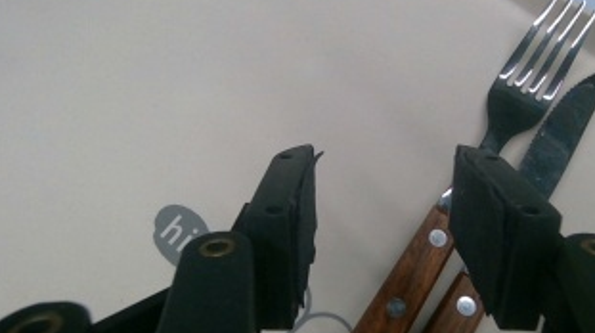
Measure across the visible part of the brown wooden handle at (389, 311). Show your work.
Physical span ≈ 1.4 cm
Edges: (371, 300), (410, 325)
Apparent span = √((410 − 371)² + (325 − 300)²) = 46 px
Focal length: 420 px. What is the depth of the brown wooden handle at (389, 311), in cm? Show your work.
Distance = focal length × physical span ÷ apparent span = 420 × 1.4 ÷ 46 = 12.8 cm
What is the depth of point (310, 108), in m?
0.172
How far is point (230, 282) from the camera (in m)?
0.062
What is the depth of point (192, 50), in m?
0.187
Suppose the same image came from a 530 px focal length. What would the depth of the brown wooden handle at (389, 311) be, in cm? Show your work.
Distance = focal length × physical span ÷ apparent span = 530 × 1.4 ÷ 46 = 16.1 cm
